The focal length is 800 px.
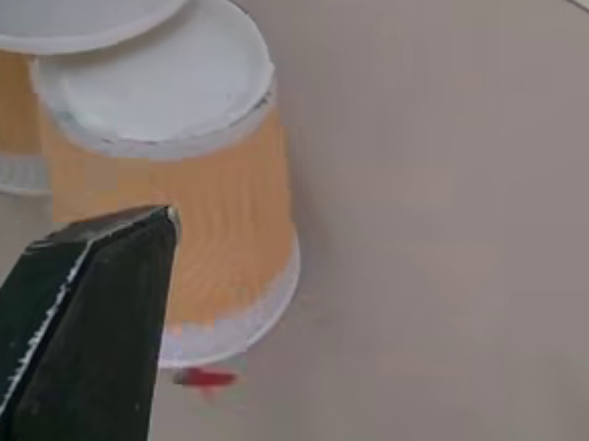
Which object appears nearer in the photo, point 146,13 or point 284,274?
point 146,13

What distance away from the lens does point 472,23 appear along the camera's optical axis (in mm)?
303

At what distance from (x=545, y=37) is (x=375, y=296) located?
0.451 ft

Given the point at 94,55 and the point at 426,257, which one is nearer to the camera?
the point at 94,55

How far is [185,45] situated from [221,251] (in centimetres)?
5.1

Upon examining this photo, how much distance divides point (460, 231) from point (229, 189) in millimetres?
85

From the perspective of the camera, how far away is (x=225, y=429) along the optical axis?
20.8 cm

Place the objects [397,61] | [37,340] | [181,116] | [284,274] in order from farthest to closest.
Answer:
1. [397,61]
2. [284,274]
3. [181,116]
4. [37,340]

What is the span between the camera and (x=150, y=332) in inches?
3.66

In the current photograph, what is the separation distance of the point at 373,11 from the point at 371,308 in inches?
5.15

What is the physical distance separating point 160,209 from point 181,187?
8.0 cm

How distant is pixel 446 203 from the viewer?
0.251 m

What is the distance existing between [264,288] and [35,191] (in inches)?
3.10

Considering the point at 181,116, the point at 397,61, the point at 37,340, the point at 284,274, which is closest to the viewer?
the point at 37,340

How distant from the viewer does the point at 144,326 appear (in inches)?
3.58

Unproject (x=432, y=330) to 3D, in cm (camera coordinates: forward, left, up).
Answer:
(22.4, -3.9, -3.1)

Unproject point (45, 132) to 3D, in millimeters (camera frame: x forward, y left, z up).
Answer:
(191, 57, 21)

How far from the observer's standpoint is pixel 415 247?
0.241 m

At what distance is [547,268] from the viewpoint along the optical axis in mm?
237

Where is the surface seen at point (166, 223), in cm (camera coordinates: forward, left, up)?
(10.3, 1.6, 0.0)

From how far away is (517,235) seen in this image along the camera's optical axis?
245 mm

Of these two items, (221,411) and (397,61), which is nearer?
(221,411)

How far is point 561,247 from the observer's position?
0.242 meters
